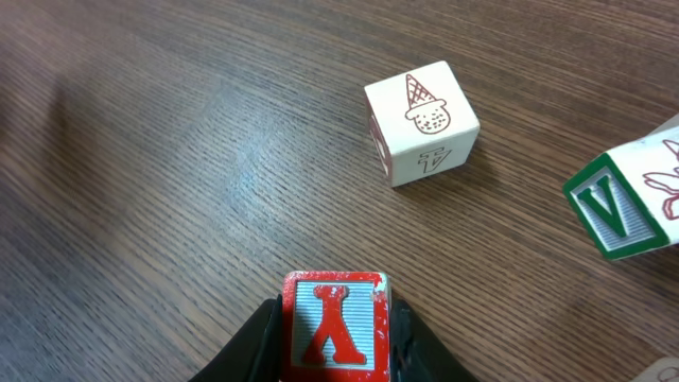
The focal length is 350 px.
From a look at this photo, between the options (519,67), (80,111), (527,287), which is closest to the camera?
(527,287)

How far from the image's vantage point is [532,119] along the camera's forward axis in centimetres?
13.8

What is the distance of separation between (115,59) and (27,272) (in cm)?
11.5

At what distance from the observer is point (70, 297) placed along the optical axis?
0.466 ft

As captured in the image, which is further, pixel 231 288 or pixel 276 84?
pixel 276 84

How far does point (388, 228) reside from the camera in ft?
0.43

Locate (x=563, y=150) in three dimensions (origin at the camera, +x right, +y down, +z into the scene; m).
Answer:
(0.088, -0.016, 0.132)

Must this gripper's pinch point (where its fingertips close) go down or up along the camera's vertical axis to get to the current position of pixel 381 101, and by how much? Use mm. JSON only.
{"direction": "up", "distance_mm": 65}

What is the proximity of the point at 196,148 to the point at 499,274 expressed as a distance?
0.448ft

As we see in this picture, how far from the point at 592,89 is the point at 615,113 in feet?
0.04

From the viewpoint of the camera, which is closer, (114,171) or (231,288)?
(231,288)

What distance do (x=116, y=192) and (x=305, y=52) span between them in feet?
0.36

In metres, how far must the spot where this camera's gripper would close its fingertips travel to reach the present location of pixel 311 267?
0.04

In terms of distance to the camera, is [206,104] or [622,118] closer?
[622,118]

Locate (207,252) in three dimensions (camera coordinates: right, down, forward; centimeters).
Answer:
(-5.2, 2.5, 14.0)

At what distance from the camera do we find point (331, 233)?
0.441ft

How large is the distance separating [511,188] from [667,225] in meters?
0.05

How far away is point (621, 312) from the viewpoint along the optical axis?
0.362 feet

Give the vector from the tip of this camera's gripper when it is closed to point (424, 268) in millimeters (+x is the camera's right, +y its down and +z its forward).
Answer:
(32, -6, 30)

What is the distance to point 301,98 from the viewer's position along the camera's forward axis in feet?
0.52

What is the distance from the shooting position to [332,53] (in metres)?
0.17

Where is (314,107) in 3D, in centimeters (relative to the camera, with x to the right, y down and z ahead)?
(-1.0, -3.8, 15.6)

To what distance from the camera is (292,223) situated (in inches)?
5.45

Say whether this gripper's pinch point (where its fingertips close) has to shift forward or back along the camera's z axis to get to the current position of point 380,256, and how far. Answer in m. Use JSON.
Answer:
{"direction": "forward", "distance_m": 0.034}

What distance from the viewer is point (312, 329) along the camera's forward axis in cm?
9.1

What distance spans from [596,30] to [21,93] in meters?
0.29

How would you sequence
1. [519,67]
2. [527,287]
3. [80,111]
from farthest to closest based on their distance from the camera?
[80,111] > [519,67] > [527,287]
